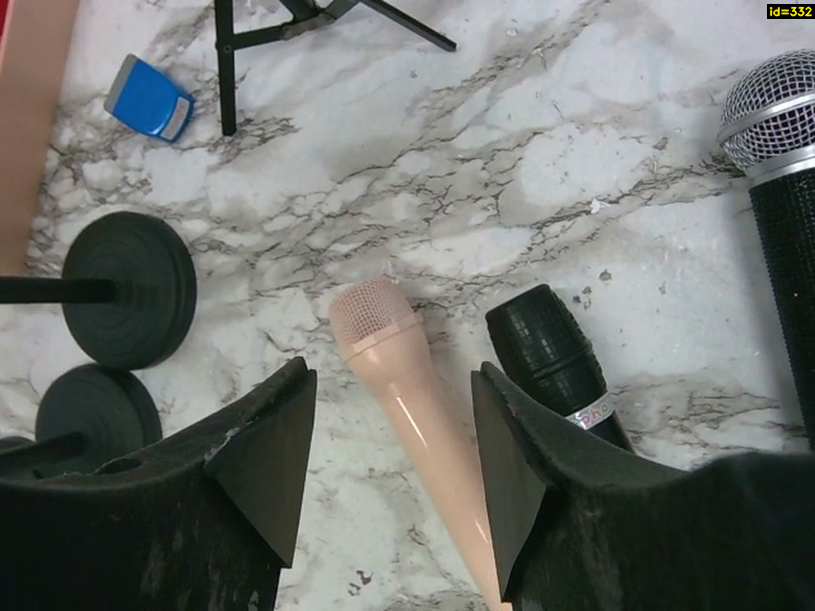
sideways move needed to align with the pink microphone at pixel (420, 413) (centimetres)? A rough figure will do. right: 1
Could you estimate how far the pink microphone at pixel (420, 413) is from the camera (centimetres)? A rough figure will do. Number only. 26
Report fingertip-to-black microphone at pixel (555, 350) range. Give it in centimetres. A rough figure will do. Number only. 11
